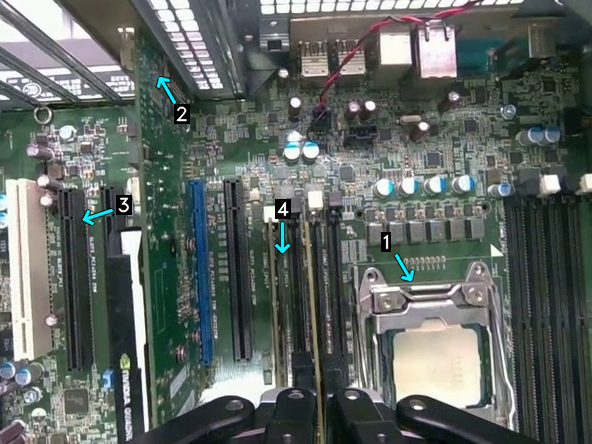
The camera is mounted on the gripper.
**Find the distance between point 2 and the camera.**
0.139 m

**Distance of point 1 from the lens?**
0.190 m

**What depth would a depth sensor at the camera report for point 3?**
0.187 m

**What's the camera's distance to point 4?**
0.189 m

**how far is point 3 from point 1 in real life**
0.169 m

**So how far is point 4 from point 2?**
0.096 m

